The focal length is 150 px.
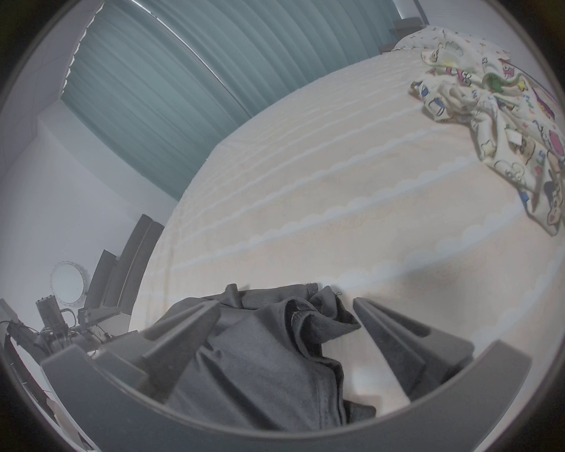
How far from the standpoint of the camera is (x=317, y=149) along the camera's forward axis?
0.251 m

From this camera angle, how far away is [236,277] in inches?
7.63

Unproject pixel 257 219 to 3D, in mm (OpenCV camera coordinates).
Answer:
(-38, -10, 233)

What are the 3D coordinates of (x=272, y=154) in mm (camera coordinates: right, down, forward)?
(-22, -172, 342)

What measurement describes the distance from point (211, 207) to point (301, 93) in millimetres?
768

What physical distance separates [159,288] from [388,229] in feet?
1.644

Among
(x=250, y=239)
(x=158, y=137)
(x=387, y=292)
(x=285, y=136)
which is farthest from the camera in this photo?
(x=158, y=137)

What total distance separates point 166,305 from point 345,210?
38.7 centimetres

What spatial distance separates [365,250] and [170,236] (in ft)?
1.980

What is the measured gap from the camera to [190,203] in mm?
543

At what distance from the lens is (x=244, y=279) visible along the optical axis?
18.4cm

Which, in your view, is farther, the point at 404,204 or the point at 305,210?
the point at 305,210

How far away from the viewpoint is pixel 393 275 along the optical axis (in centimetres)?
10.1

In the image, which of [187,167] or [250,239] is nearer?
[250,239]

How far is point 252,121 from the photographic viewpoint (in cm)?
86.0

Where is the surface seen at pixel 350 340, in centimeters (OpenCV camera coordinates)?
(5.1, 8.6, 9.3)

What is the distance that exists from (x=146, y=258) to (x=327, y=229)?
2.141 metres

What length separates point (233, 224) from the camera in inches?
10.52

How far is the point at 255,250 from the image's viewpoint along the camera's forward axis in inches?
7.90

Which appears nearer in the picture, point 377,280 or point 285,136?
point 377,280

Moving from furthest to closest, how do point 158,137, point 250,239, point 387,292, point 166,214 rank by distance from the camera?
point 166,214, point 158,137, point 250,239, point 387,292

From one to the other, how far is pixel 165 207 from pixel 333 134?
2.351 m

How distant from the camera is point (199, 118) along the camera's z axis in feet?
3.897
